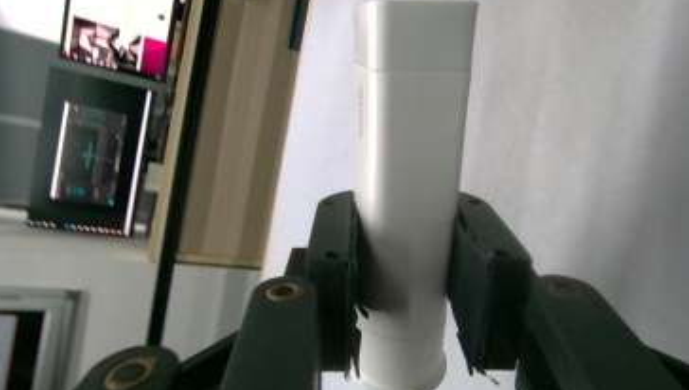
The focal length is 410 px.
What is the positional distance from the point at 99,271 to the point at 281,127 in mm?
764

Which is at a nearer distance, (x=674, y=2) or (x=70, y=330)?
(x=674, y=2)

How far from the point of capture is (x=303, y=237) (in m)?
0.364

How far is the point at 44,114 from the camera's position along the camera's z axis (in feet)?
5.219

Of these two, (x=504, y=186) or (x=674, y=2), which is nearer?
(x=674, y=2)

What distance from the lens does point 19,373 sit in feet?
4.156

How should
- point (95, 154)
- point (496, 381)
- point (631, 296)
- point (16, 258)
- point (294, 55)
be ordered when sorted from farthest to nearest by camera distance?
point (95, 154) → point (294, 55) → point (16, 258) → point (496, 381) → point (631, 296)

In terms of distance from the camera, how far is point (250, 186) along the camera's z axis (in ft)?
4.912

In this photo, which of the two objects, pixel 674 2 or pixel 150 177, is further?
pixel 150 177

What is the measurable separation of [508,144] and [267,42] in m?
1.463

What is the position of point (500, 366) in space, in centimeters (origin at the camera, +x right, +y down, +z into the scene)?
(3.0, 3.3, 7.8)

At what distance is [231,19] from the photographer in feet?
4.697

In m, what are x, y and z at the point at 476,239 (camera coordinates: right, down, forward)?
(0.026, 0.009, 0.082)

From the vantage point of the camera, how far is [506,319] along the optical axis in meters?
0.075

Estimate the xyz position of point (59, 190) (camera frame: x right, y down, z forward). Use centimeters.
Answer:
(-111.1, -1.8, 162.7)

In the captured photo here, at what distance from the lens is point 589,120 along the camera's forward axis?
0.130m

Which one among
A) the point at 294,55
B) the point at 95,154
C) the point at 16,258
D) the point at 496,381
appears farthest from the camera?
the point at 95,154

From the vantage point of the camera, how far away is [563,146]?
13.8 cm

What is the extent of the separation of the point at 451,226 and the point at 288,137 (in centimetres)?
38.2

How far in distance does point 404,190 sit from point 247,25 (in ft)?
5.021

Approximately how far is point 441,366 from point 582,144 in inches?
3.32

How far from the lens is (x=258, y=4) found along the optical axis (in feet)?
4.792

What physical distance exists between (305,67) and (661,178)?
37.9 cm
